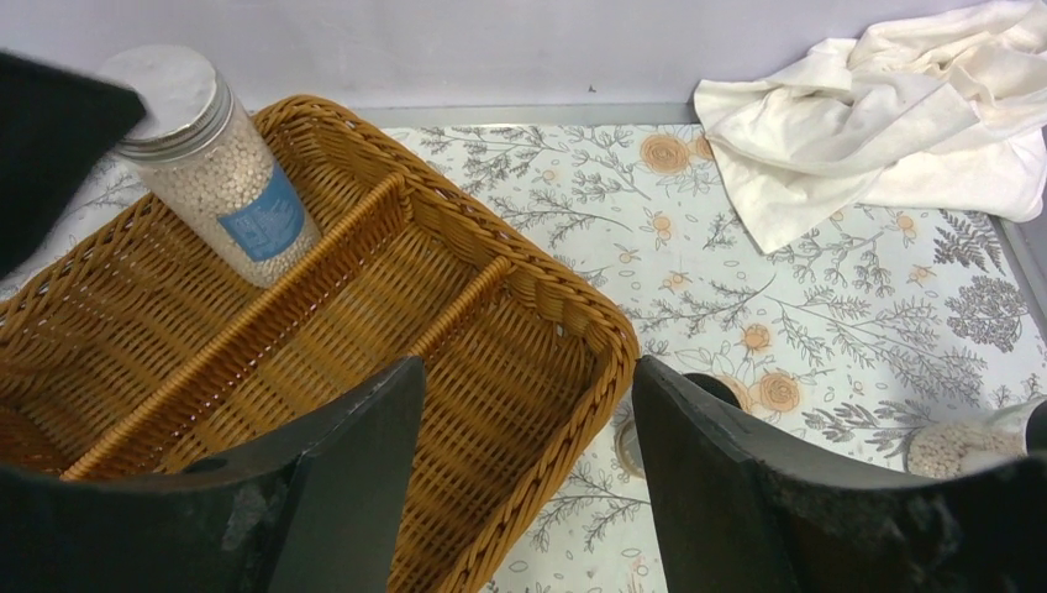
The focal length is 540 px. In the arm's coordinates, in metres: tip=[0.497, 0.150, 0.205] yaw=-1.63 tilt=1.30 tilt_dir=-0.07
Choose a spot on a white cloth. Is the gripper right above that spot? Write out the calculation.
White cloth: pixel (895, 122)
Spot straight below the gripper: (517, 462)
Gap right in the picture ≈ 0.238 m
Gap up in the picture ≈ 0.196 m
Picture right, in the arm's axes = (cos(yaw), sin(yaw)) = (cos(-1.63), sin(-1.63)) = (-0.059, -0.998)
Picture up, in the arm's axes = (-sin(yaw), cos(yaw)) = (0.998, -0.059)
Move = gap right × picture right + gap up × picture up = 0.238 × (-0.059, -0.998) + 0.196 × (0.998, -0.059) = (0.182, -0.249) m
Goal = tip + move = (0.497, 0.150) + (0.182, -0.249) = (0.679, -0.099) m
Distance to move = √(0.182² + (-0.249)²) = 0.308 m
Lined up (within 0.02 m)? 0.308 ≥ 0.02, so no
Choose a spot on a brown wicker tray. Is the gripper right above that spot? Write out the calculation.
Brown wicker tray: pixel (216, 345)
Spot straight below the gripper: (517, 462)
Gap right in the picture ≈ -0.164 m
Gap up in the picture ≈ 0.053 m
Picture right, in the arm's axes = (cos(yaw), sin(yaw)) = (cos(-1.63), sin(-1.63)) = (-0.059, -0.998)
Picture up, in the arm's axes = (-sin(yaw), cos(yaw)) = (0.998, -0.059)
Move = gap right × picture right + gap up × picture up = -0.164 × (-0.059, -0.998) + 0.053 × (0.998, -0.059) = (0.063, 0.161) m
Goal = tip + move = (0.497, 0.150) + (0.063, 0.161) = (0.560, 0.311) m
Distance to move = √(0.063² + 0.161²) = 0.173 m
Lined up (within 0.02 m)? 0.173 ≥ 0.02, so no
